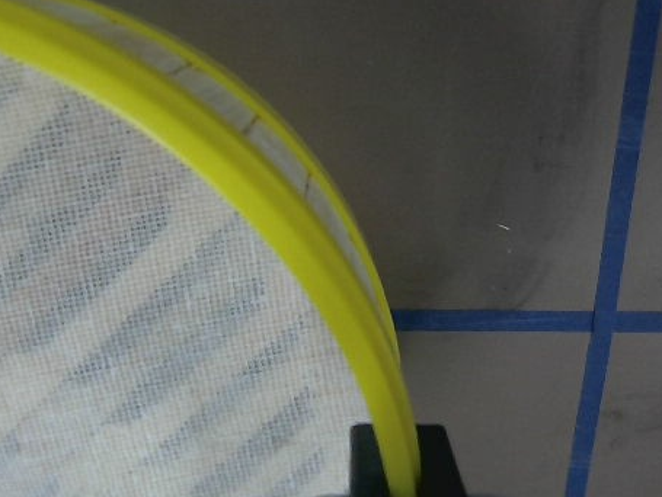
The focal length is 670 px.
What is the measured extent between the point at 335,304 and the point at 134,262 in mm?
60

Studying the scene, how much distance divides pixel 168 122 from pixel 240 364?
0.247 feet

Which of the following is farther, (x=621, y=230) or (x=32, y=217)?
(x=621, y=230)

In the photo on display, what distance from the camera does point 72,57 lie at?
3.92 inches

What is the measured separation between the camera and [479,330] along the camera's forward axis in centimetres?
28.8

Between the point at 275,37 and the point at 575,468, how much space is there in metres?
0.234

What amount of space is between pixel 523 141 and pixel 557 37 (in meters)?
0.041

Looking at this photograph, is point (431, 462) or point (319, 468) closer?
point (431, 462)

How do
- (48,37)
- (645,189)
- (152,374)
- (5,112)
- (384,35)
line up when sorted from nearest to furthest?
(48,37)
(5,112)
(152,374)
(384,35)
(645,189)

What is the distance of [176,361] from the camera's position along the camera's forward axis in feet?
0.527

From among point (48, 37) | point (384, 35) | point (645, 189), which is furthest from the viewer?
point (645, 189)

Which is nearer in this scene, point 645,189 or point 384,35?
point 384,35

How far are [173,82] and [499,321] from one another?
213 millimetres

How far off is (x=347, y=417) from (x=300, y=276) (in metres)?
0.064

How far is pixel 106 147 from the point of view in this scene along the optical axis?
0.466 ft

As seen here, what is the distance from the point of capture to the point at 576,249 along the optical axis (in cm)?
27.6

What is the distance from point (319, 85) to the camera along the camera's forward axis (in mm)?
251

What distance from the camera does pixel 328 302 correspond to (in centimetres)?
11.1

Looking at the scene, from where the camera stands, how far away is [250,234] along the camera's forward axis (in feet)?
0.483

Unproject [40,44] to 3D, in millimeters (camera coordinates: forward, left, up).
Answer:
(100, 43, 31)

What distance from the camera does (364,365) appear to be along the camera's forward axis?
0.116 metres

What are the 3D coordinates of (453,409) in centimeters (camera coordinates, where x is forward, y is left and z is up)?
(30.1, -5.4, -7.1)

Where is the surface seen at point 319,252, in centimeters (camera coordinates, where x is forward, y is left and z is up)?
(10.8, 0.2, -0.1)
